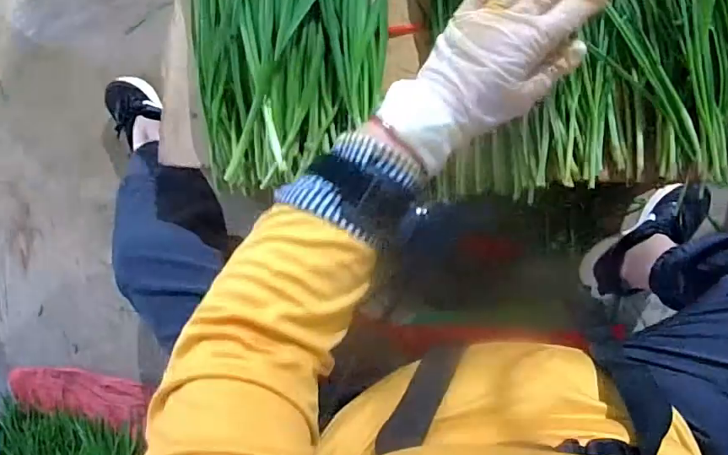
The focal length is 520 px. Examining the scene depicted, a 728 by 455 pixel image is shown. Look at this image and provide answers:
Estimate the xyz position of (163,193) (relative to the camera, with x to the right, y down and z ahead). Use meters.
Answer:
(-0.248, -0.032, 0.604)

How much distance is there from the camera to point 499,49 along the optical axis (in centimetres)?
31.2

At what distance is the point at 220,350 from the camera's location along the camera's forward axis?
0.269 metres

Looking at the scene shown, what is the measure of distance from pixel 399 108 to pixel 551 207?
1.652 feet

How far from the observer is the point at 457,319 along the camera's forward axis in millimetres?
792

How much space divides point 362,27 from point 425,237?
43.3 centimetres

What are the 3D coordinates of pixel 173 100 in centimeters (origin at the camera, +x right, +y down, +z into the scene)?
(-19.6, -11.7, 48.8)

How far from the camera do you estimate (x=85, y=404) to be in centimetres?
97.3

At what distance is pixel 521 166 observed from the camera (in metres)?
0.403

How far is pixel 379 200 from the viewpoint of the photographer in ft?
1.036

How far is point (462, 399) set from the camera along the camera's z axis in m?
0.339

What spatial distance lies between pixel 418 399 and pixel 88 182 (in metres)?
0.852

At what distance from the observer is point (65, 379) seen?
96.7 cm

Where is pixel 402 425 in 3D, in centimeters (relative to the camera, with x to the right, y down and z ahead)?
(1.9, 13.2, 32.7)

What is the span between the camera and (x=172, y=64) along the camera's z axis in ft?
1.593

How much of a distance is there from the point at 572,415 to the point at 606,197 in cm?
52.6

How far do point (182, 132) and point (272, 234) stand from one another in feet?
0.781
